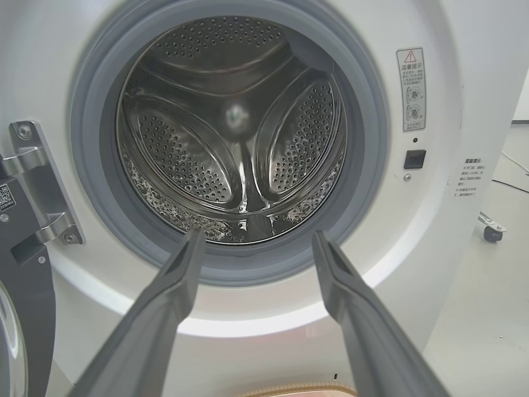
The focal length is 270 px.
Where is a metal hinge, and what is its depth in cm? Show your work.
Location: (26, 166)
Opposite edges: (11, 123), (55, 238)
Apparent size = √((55 − 11)² + (238 − 123)²) = 123 px
Actual size ≈ 12.2 cm
Depth = focal length × actual size ÷ apparent size = 270 × 12.2 ÷ 123 = 26.8 cm
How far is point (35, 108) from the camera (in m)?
0.253
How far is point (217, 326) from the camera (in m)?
0.405
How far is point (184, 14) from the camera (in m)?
0.231
